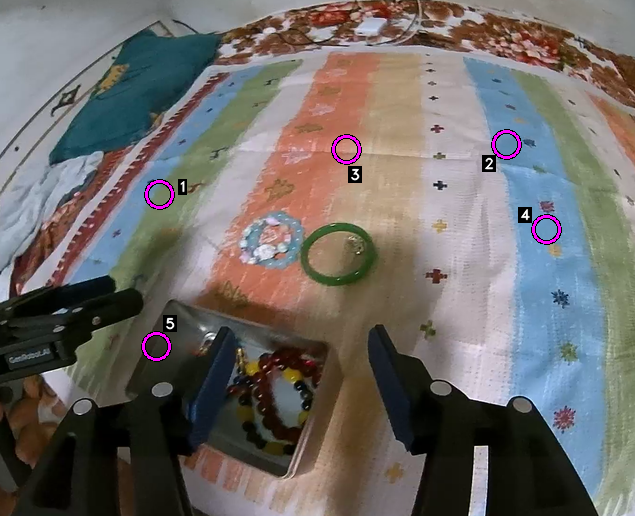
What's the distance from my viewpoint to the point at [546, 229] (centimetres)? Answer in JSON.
{"value_cm": 24.8}

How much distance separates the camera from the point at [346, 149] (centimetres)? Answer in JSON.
{"value_cm": 37.5}

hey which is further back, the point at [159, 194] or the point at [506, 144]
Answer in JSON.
{"value": "point at [159, 194]"}

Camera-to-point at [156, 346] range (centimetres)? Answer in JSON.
{"value_cm": 20.1}

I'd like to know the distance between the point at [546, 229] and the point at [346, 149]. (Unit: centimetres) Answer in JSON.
{"value_cm": 27.6}

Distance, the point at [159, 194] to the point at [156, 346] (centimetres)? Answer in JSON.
{"value_cm": 30.9}

